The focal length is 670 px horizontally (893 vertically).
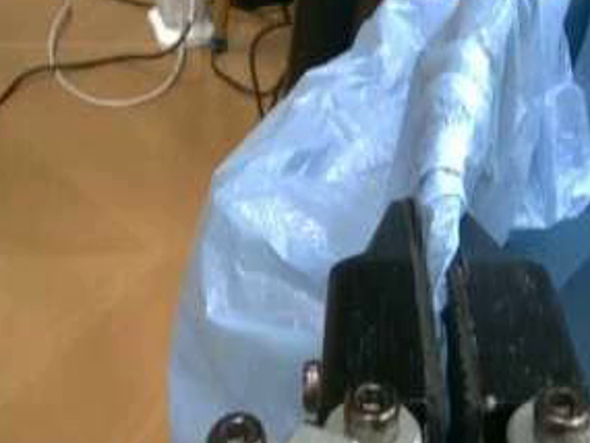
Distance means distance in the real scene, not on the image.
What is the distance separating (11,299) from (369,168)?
0.79 m

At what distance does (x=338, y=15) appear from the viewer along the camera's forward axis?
0.36m

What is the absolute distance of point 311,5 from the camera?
36.5 centimetres

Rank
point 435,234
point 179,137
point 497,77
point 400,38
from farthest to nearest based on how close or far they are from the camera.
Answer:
1. point 179,137
2. point 400,38
3. point 497,77
4. point 435,234

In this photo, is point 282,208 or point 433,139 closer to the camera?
point 433,139

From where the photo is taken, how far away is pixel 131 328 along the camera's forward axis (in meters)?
0.83

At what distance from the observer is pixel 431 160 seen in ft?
0.37

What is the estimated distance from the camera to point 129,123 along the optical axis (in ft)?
3.45

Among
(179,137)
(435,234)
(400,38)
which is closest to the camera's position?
(435,234)

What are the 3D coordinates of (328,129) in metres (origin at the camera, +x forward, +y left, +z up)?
(0.152, -0.008, 0.016)

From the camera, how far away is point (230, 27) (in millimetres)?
1221

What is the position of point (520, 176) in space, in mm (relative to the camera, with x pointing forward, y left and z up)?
(143, -50, 7)

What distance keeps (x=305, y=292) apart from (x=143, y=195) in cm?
85.9

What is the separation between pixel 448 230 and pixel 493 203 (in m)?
0.04

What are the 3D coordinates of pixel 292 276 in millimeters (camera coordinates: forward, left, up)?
(129, 0, -8)

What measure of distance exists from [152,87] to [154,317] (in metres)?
0.37

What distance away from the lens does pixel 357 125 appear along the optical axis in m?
0.15

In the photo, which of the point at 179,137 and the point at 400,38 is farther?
the point at 179,137

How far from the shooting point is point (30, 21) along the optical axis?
3.901ft

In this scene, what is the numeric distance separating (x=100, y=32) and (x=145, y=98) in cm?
16.7

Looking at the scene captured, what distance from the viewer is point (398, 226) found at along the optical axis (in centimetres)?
10.7
